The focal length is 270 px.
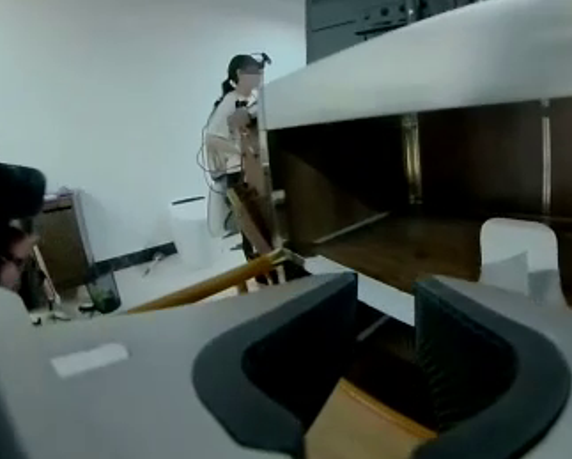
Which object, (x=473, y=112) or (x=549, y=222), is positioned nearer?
(x=549, y=222)

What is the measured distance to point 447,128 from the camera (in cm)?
54.9

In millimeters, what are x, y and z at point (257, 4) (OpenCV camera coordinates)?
(-494, -2310, 2315)

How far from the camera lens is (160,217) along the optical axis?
2.556m

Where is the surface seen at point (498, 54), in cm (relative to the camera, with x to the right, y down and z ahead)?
(13.5, -11.0, 11.1)

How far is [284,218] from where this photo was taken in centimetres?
51.8

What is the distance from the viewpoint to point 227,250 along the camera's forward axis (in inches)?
106.58

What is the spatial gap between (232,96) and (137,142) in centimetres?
123.2

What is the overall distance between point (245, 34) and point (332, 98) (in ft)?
9.261

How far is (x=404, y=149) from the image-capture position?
65.4 cm

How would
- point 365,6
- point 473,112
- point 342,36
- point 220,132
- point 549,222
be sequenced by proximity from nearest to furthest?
point 549,222, point 473,112, point 365,6, point 342,36, point 220,132

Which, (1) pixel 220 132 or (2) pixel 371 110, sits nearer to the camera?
(2) pixel 371 110

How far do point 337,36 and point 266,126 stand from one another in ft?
2.274

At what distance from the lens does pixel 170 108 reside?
2.334m

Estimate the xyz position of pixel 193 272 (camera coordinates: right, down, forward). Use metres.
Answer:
(-0.769, 0.367, 2.431)

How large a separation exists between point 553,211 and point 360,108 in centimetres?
50.6

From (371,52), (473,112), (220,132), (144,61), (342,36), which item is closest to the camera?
(371,52)

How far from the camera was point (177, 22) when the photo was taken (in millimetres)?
2088

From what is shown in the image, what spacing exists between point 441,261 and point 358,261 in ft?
0.441

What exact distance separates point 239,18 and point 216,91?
0.820 meters

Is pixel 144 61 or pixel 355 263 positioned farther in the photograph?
pixel 144 61

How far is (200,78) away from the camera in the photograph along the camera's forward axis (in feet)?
7.750

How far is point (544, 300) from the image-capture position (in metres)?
0.225
